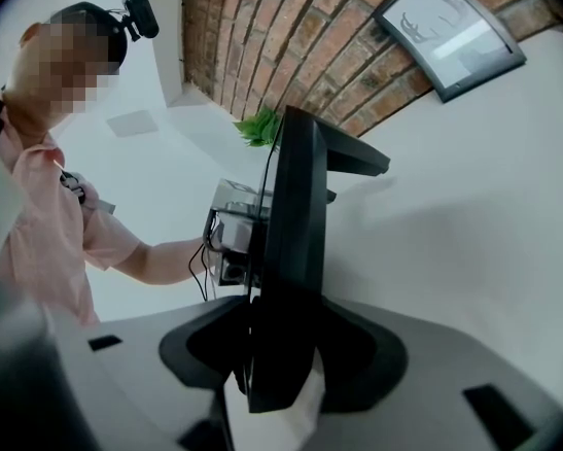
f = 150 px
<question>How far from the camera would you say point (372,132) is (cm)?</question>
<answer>32.2 cm</answer>
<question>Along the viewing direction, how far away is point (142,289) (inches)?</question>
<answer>19.4 in</answer>
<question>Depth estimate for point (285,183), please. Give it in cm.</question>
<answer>9.2 cm</answer>
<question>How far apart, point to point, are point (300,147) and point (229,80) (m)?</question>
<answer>0.584 m</answer>
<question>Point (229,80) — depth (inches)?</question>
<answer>15.7 in</answer>
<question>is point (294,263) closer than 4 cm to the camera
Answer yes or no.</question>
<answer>No</answer>
